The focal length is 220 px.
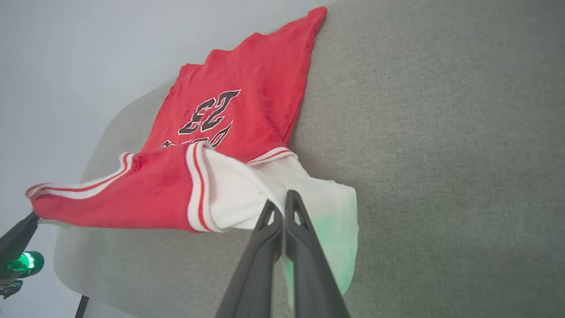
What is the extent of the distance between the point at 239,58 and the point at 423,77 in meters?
0.293

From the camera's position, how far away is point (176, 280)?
25.5 centimetres

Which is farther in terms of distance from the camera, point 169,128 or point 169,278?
point 169,128

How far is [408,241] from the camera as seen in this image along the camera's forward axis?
0.527 ft

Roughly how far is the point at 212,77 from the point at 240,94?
121 millimetres

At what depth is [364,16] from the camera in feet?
0.928

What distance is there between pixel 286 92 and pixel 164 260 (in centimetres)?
26.6

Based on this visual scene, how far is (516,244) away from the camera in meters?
0.129

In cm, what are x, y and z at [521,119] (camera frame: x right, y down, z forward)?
(18.3, -3.1, 15.8)

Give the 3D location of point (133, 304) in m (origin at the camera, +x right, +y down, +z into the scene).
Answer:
(-0.197, 0.192, 0.281)

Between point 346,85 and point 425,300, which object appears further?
point 346,85

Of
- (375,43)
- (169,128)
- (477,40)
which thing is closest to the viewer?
(477,40)

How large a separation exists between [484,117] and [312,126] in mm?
147

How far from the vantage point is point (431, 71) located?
0.674 feet

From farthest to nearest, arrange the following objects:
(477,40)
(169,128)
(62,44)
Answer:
(62,44) → (169,128) → (477,40)

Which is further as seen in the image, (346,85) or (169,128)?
(169,128)

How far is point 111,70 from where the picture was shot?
0.753 m

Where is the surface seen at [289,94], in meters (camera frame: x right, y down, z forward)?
(0.010, -0.082, 0.275)

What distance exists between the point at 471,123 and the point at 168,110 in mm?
459

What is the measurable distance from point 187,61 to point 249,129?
1.919 ft

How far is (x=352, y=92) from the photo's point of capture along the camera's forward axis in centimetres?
23.4

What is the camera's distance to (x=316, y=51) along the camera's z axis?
288mm

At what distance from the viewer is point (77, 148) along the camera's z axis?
927 millimetres
